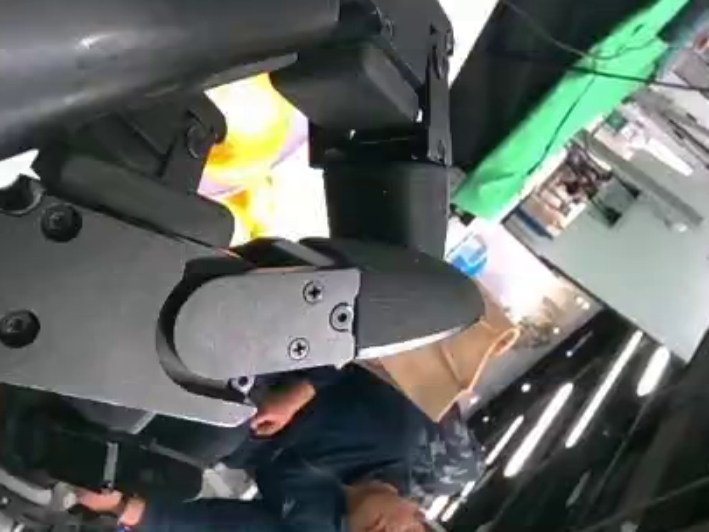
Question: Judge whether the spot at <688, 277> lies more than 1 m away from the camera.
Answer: yes

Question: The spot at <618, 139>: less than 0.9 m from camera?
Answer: no

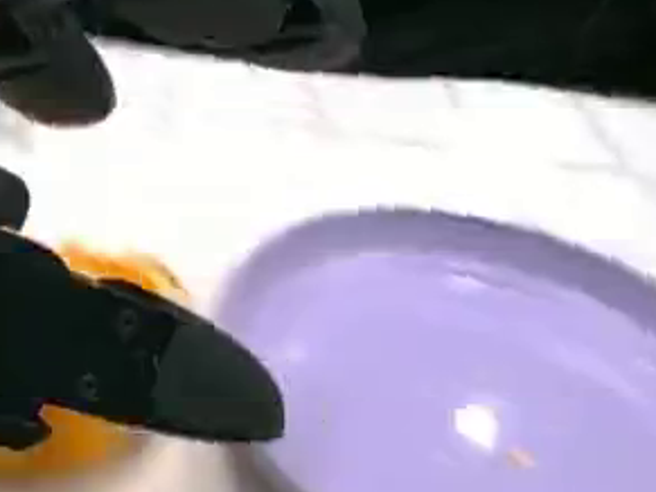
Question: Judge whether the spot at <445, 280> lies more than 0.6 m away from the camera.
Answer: no

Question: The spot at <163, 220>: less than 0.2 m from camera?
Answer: no

